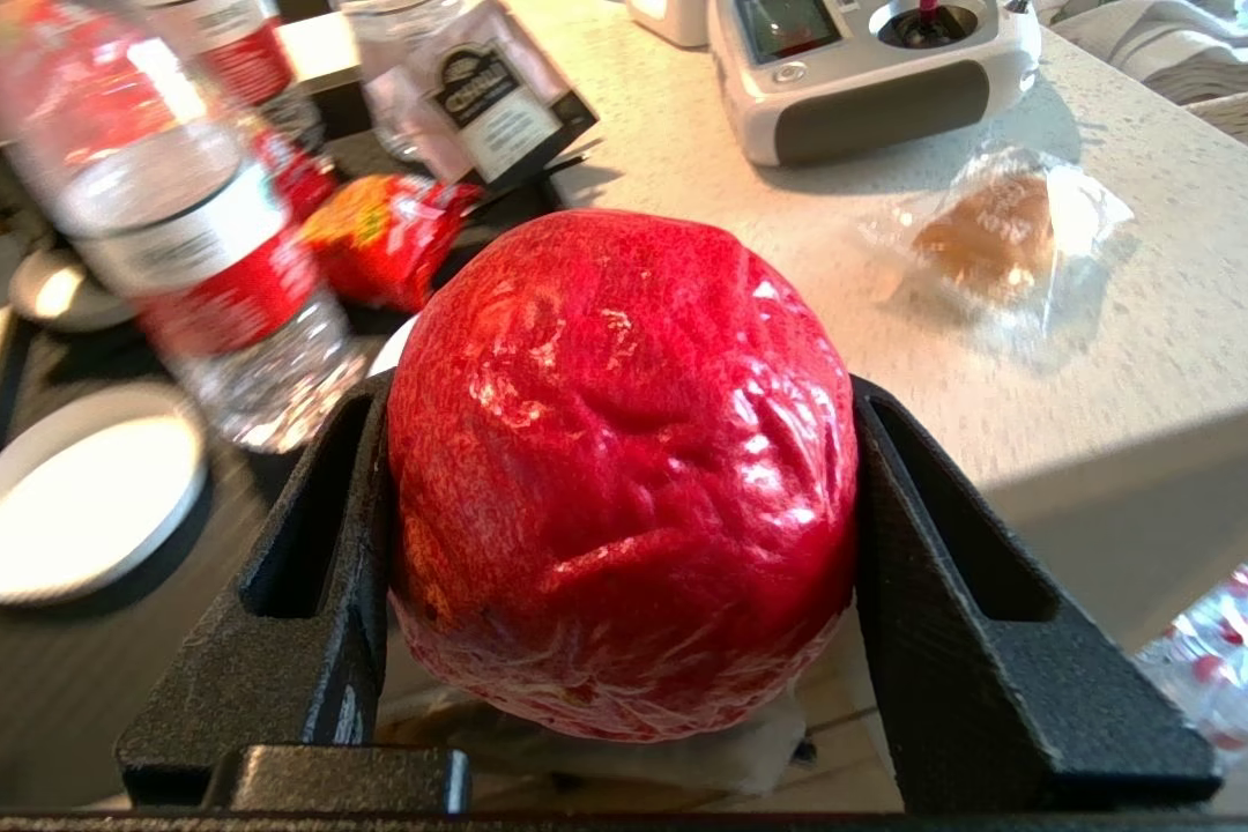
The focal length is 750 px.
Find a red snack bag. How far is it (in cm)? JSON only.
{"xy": [379, 237], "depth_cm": 35.6}
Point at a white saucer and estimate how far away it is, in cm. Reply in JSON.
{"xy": [72, 491], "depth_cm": 34.4}
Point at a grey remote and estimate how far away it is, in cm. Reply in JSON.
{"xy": [853, 71], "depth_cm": 37.4}
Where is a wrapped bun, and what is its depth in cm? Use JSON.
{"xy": [992, 237], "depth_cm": 32.4}
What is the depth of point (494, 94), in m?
0.409
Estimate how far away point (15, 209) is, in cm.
40.7
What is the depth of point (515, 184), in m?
0.416
